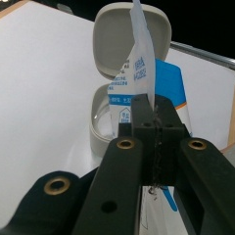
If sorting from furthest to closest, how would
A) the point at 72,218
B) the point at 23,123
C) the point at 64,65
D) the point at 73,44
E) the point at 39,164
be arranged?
the point at 73,44
the point at 64,65
the point at 23,123
the point at 39,164
the point at 72,218

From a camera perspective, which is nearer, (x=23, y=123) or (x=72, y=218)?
(x=72, y=218)

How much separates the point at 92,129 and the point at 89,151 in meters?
0.11

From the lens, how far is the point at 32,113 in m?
0.33

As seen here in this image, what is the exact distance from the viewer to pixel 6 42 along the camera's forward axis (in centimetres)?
42.5

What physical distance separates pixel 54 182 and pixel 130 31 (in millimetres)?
172

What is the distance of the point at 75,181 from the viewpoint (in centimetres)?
6.5

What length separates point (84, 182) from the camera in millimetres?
67

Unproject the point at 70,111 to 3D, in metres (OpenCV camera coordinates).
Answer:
(-0.072, -0.010, 0.336)

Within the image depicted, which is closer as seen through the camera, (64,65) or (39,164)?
(39,164)

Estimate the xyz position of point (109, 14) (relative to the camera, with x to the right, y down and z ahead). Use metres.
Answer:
(-0.007, -0.090, 0.185)

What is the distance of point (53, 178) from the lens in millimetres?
66

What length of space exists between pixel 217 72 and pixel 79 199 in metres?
0.43

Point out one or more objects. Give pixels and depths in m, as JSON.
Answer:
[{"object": "open box", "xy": [116, 44], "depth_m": 0.211}]

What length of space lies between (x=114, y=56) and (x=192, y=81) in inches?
9.06

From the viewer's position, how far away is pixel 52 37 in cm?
44.6

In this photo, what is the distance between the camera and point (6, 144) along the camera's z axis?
0.969 feet

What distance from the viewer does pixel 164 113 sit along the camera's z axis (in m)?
0.10
